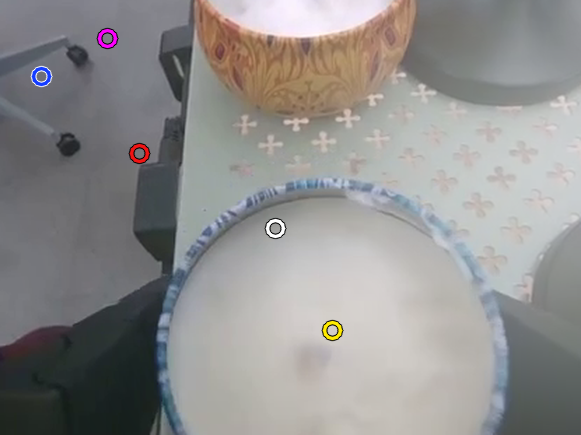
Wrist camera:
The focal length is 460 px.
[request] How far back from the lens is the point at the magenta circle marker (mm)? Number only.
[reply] 1561
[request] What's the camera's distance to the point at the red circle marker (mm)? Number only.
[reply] 1336
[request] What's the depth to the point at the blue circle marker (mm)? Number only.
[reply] 1503
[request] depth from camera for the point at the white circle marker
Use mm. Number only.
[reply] 86
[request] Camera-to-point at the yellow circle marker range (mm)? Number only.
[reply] 80
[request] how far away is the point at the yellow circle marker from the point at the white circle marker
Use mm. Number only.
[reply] 22
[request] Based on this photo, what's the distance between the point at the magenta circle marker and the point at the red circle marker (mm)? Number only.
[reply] 526
